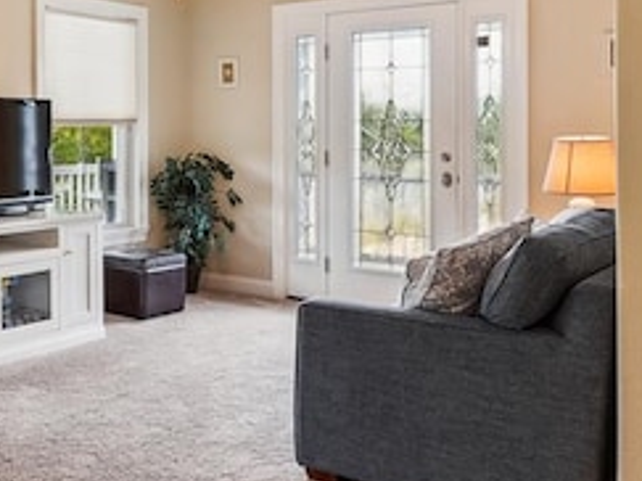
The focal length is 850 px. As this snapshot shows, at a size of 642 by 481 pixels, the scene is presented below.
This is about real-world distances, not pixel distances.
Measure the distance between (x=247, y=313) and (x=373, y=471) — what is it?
9.44ft

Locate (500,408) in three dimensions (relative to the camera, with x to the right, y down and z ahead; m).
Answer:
(0.52, 0.50, 2.84)

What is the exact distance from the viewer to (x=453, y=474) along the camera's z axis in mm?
2957

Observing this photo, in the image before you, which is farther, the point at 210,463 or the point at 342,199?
the point at 342,199

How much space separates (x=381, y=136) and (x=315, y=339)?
9.84ft

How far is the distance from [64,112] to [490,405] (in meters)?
3.68

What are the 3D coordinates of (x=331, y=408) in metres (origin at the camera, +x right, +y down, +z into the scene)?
(0.01, 0.58, 3.14)

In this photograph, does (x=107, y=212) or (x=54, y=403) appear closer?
(x=54, y=403)

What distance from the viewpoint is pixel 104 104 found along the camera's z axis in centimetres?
578

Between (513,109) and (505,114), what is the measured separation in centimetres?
6

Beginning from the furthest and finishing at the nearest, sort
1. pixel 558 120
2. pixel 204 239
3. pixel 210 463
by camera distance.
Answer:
pixel 204 239, pixel 558 120, pixel 210 463

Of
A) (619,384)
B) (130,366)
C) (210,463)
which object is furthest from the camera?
(130,366)

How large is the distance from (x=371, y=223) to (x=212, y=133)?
145 centimetres

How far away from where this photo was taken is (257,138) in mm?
6365

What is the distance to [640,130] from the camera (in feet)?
8.28

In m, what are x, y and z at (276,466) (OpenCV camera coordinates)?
(-0.19, 0.83, 3.34)

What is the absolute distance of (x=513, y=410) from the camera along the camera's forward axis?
2820 mm

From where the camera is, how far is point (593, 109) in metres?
5.29

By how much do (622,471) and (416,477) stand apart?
25.6 inches

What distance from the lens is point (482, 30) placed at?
5.51 meters

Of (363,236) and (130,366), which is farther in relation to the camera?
(363,236)

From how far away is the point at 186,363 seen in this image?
15.2ft

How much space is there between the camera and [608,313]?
2728 mm
